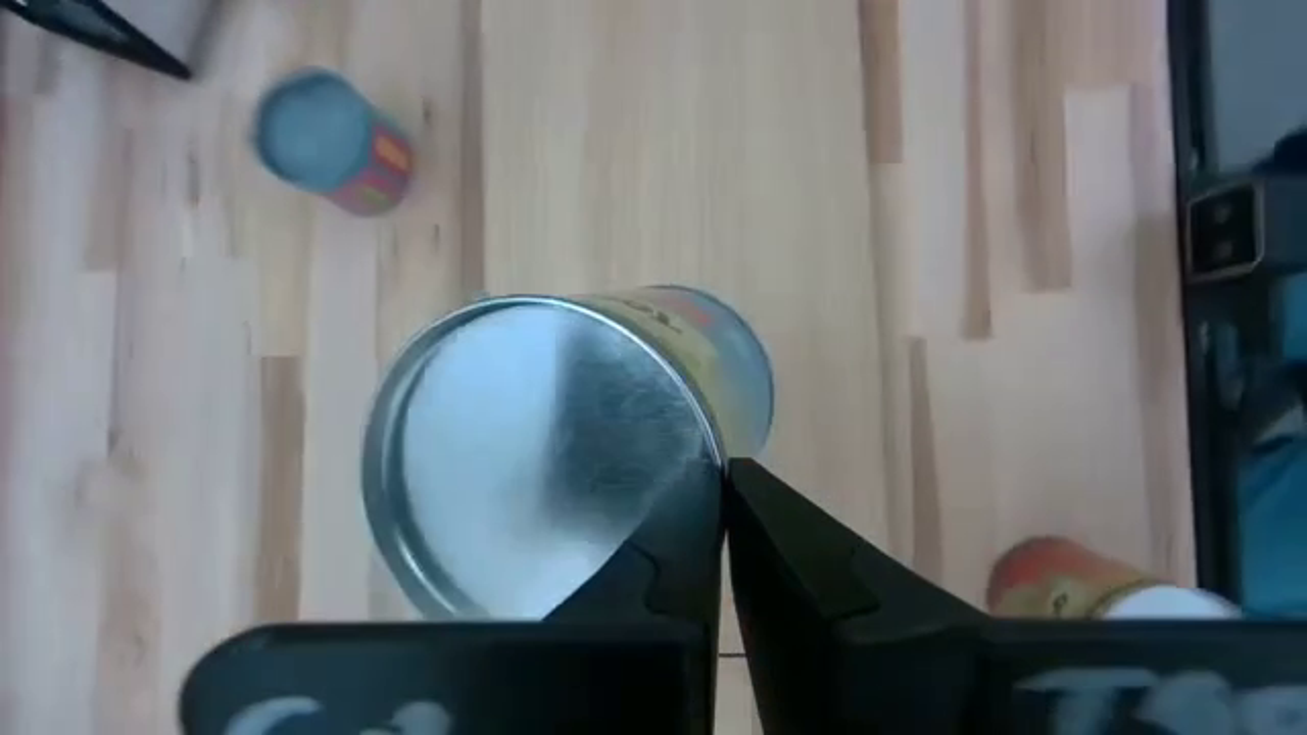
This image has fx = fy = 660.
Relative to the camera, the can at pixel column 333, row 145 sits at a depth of 35 cm.
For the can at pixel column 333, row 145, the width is 6 cm.
